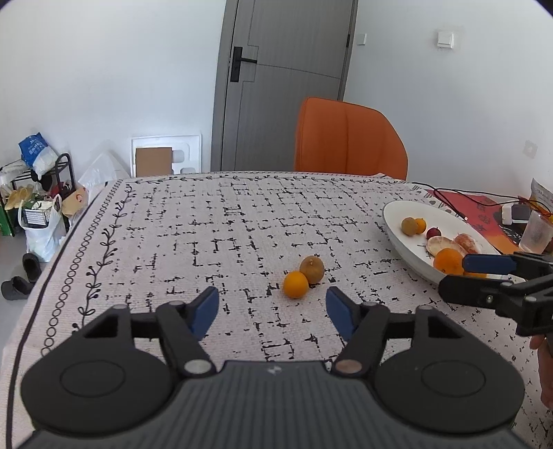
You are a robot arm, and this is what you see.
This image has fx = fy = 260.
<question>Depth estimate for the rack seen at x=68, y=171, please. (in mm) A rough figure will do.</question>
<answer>In camera coordinates, the rack seen at x=68, y=171 has a depth of 1286 mm.</answer>
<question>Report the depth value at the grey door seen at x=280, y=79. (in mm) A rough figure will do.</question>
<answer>The distance between the lens and the grey door seen at x=280, y=79 is 1458 mm.</answer>
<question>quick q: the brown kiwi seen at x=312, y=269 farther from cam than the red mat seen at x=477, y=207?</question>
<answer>no</answer>
